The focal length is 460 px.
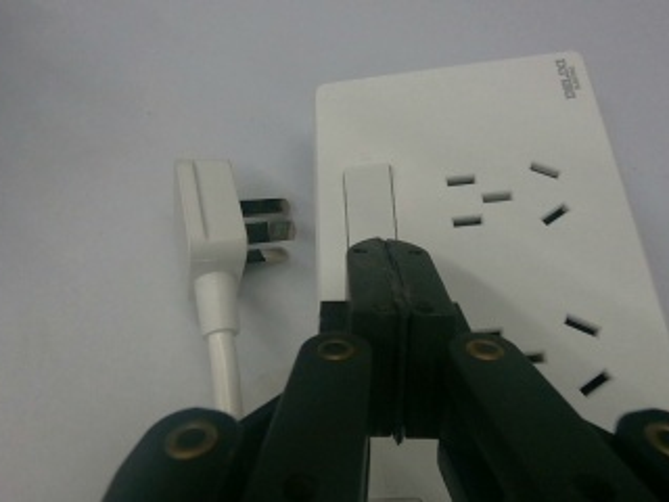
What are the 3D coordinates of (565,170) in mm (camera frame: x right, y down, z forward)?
(64, -22, 124)

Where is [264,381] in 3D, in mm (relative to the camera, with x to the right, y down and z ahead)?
(-22, 41, 142)

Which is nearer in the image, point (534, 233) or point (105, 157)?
point (534, 233)

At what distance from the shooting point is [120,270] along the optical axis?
16.5cm

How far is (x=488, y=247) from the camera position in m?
0.120

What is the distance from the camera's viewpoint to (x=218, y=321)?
12.3 centimetres

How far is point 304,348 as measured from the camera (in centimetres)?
7.2

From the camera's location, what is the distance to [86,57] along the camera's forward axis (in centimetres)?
20.8

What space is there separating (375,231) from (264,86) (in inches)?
3.65

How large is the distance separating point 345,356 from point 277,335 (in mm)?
79

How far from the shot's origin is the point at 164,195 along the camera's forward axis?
0.569 ft

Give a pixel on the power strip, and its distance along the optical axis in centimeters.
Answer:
[486,229], 12.2 centimeters

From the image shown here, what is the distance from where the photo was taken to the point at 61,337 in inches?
6.26

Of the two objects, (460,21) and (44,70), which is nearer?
(460,21)

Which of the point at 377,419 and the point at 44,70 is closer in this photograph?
the point at 377,419

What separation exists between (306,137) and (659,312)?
0.408 feet

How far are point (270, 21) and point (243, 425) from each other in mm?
181

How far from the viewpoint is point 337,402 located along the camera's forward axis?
0.061 m
